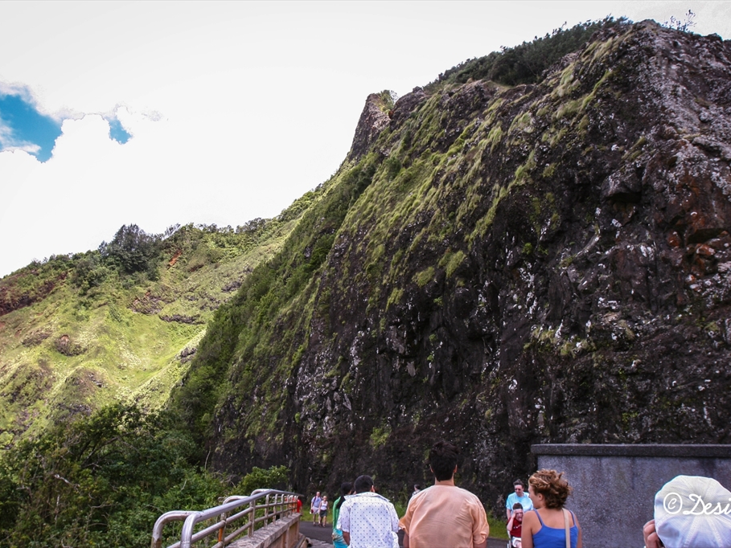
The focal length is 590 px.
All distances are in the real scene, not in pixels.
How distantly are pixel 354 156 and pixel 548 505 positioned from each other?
192ft

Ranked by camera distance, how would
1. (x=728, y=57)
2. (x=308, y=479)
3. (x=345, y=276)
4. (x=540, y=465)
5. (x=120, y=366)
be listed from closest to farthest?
(x=540, y=465)
(x=728, y=57)
(x=308, y=479)
(x=345, y=276)
(x=120, y=366)

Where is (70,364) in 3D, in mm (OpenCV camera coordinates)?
(-34390, 10542, 67974)

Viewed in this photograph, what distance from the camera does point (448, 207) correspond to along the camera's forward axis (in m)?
21.7

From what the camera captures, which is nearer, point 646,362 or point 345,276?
point 646,362

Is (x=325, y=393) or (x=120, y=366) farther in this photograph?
(x=120, y=366)

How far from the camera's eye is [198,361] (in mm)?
44821

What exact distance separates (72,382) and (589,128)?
200 ft

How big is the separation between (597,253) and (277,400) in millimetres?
19877

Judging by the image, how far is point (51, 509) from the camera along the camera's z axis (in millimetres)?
13221

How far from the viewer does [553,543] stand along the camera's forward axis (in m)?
3.84

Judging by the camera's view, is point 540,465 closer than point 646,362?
Yes

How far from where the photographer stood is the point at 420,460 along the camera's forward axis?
17348 mm

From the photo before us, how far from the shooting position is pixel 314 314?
28.8 meters

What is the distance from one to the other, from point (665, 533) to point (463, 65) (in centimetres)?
5147

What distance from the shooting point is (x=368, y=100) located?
211 feet

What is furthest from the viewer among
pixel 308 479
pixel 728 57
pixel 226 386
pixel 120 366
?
pixel 120 366

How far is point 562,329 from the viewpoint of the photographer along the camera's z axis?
43.3 feet

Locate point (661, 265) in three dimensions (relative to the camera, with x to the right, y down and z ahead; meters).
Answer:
(6.07, -0.17, 12.12)

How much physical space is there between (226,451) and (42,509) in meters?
18.7

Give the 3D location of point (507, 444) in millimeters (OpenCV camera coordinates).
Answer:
(3338, 4011, 13814)

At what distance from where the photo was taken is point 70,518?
12.3 meters

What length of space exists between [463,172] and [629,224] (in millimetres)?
9630
